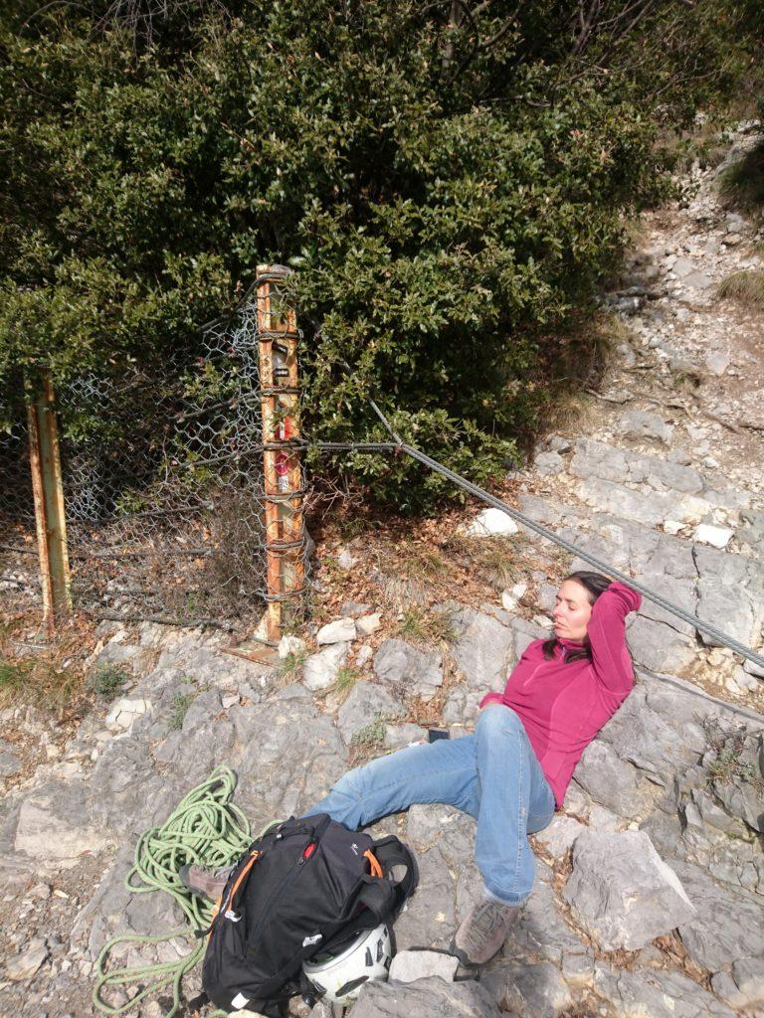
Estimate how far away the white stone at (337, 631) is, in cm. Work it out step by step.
Edges: (316, 638), (357, 630)
Real size: about 24.8 cm
Apparent size = sqrt((357 - 316)^2 + (638 - 630)^2) = 42 px
Focal length: about 570 px
Depth = focal length * real size / apparent size = 570 * 24.8 / 42 = 336.6 cm
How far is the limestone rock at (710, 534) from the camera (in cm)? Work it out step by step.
Edges: (695, 529), (730, 540)
Real size: about 23.6 cm
Apparent size = sqrt((730 - 695)^2 + (540 - 529)^2) = 37 px
Depth = focal length * real size / apparent size = 570 * 23.6 / 37 = 363.6 cm
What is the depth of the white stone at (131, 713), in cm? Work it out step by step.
Edges: (108, 730), (142, 698)
Real size: about 27.8 cm
Apparent size = sqrt((142 - 108)^2 + (730 - 698)^2) = 47 px
Depth = focal length * real size / apparent size = 570 * 27.8 / 47 = 337.1 cm
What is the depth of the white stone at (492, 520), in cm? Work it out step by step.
Edges: (466, 529), (518, 528)
Real size: about 34.7 cm
Apparent size = sqrt((518 - 466)^2 + (529 - 528)^2) = 52 px
Depth = focal length * real size / apparent size = 570 * 34.7 / 52 = 380.4 cm
